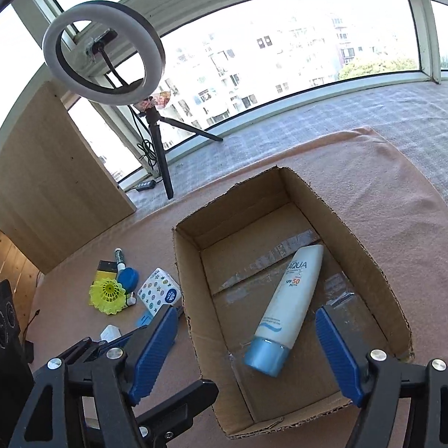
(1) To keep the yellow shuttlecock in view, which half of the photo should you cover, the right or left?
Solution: Right
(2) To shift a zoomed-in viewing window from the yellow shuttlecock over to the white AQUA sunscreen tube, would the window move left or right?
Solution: Right
